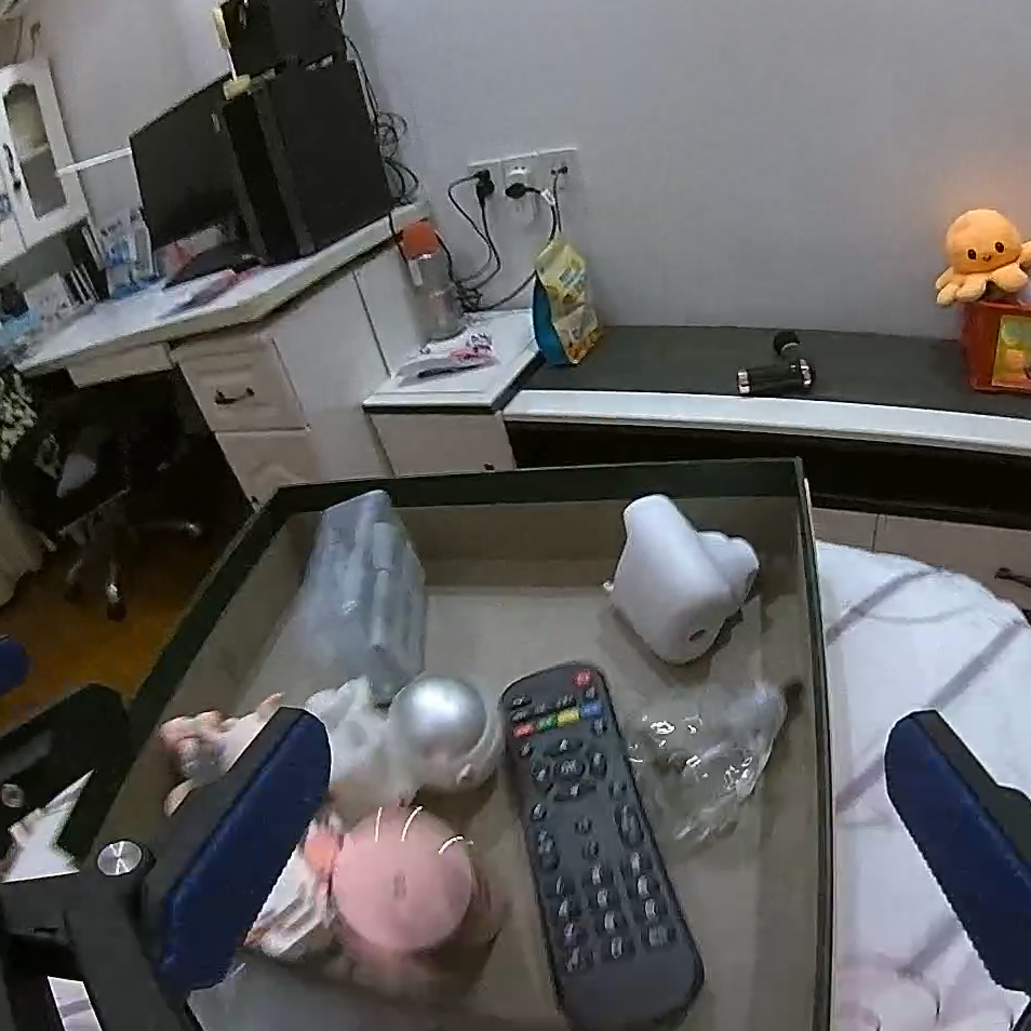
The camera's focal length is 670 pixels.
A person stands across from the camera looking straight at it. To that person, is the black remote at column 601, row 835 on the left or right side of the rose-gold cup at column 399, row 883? left
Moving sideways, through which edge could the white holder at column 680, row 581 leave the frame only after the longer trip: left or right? left
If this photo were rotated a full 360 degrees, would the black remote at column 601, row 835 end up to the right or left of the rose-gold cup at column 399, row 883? right
